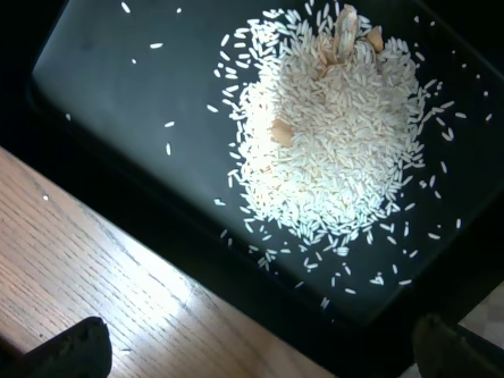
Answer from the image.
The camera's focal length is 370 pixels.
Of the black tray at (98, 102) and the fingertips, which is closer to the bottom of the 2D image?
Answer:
the fingertips
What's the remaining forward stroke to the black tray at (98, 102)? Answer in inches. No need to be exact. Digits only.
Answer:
5
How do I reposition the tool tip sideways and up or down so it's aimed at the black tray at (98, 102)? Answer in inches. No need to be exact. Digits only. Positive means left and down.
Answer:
[4, -1]
